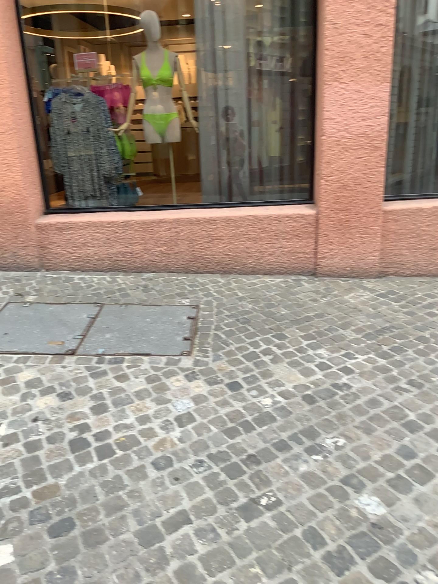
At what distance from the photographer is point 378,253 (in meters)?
4.06

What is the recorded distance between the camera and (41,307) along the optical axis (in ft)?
11.4

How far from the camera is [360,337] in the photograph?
3.06 m

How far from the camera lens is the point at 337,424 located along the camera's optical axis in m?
2.26

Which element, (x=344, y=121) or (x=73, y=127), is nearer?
(x=344, y=121)

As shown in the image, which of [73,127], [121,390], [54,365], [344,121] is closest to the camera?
[121,390]

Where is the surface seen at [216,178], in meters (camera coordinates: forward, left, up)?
(4.36, 0.01, 0.97)

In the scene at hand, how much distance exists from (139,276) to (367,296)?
184cm

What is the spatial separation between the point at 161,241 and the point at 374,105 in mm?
1983

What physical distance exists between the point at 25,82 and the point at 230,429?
10.9 feet

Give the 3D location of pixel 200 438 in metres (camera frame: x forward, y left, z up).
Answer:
(2.19, 0.08, -0.69)

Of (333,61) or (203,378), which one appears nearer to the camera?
(203,378)

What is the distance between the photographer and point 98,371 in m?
2.71

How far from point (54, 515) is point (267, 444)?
903 mm

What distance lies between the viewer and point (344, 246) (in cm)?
402

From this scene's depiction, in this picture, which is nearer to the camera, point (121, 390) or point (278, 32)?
point (121, 390)

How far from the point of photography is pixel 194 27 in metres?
4.03

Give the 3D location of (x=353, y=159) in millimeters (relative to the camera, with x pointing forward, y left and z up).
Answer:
(3797, -1060, 985)

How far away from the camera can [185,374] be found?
268 cm

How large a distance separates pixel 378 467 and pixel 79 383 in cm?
154

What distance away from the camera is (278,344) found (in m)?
2.98

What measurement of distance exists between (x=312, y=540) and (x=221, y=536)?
32 centimetres

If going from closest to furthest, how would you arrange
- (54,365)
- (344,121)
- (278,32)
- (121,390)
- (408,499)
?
(408,499), (121,390), (54,365), (344,121), (278,32)
